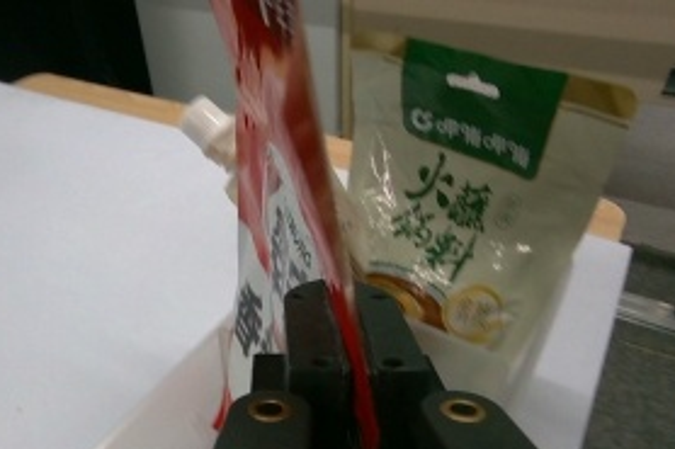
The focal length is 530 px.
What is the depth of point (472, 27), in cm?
130.4
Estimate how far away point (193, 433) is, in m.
0.287
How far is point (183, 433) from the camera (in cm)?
28.7
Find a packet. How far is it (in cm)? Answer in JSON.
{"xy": [486, 134], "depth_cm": 23.7}
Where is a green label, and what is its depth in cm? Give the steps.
Position in the image: (479, 100)
Edge pixels: (404, 80), (549, 127)
Apparent size = √((549 − 404)² + (127 − 80)²) = 152 px
Physical size ≈ 6.9 cm
Distance from the camera = focal length × physical size / apparent size = 530 × 6.9 / 152 = 24.1 cm
